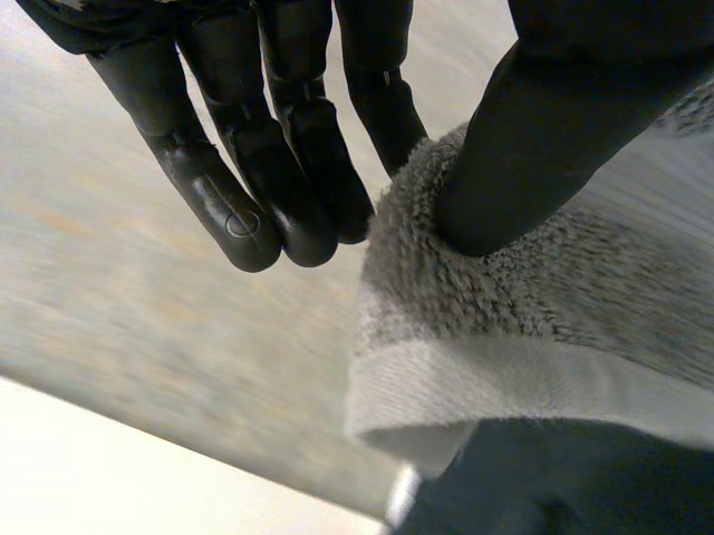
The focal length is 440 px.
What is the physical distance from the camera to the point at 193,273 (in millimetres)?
610

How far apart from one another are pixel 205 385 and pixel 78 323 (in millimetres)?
189

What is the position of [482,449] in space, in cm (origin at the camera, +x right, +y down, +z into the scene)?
(12.0, 17.3, 42.1)

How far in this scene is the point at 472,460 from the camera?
0.423m

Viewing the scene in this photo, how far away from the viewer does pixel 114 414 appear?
1.984 ft

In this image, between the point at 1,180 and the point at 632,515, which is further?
the point at 1,180

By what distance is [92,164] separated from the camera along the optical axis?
57.9 cm

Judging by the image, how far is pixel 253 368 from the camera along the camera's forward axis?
0.631 m

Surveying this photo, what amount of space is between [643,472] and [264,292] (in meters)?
0.484

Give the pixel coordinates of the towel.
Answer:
(536, 290)

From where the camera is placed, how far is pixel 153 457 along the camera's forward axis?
58.4cm

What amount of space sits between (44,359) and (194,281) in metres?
0.224

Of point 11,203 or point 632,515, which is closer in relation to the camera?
point 632,515

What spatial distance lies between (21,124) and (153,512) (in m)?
0.527

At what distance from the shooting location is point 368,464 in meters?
0.666

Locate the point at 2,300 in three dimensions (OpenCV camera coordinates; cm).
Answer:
(-46.8, 3.8, 57.1)

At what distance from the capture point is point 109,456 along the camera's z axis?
0.566 m
